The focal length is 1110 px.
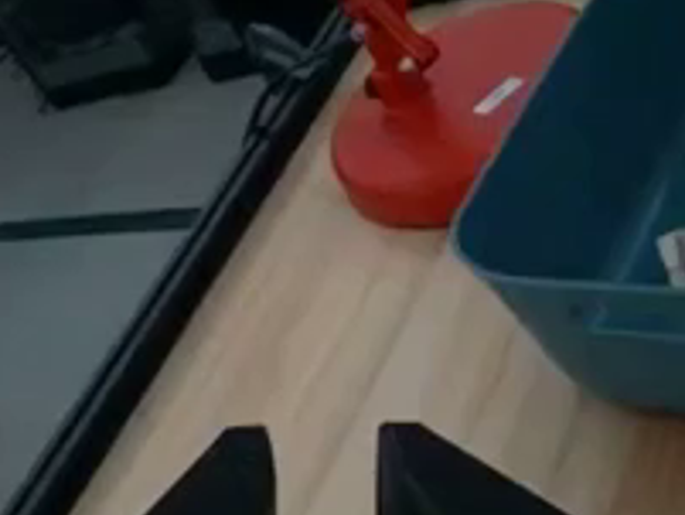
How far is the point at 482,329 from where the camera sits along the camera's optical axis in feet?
1.53

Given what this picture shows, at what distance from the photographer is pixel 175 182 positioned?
2530 mm

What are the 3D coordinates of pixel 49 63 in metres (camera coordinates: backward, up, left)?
(-3.089, 0.554, 0.841)

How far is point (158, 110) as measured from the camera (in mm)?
2844

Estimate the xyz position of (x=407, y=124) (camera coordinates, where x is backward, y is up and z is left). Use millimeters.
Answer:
(-557, 65, -30)

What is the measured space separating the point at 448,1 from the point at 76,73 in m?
2.52

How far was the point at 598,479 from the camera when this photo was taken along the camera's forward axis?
0.39m

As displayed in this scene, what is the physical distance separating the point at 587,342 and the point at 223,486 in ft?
0.96

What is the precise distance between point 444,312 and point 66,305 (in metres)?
1.99

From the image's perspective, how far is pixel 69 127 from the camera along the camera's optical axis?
3.04 meters

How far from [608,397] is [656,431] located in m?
0.02

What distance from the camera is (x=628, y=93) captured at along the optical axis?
0.47 m

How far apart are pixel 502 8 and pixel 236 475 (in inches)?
20.90

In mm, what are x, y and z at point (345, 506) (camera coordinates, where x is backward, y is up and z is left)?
(-431, -97, 0)

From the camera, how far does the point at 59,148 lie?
2979 millimetres

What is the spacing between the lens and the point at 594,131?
1.479ft

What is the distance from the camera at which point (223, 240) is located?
0.60 metres
